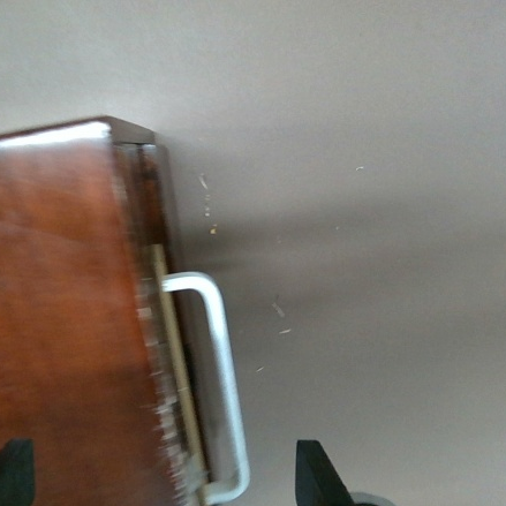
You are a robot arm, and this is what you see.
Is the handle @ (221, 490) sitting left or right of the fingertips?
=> right
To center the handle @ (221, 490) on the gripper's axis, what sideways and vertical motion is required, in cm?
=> 3.0cm to the right, 9.9cm down
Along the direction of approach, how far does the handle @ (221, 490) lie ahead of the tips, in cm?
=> 14.4cm
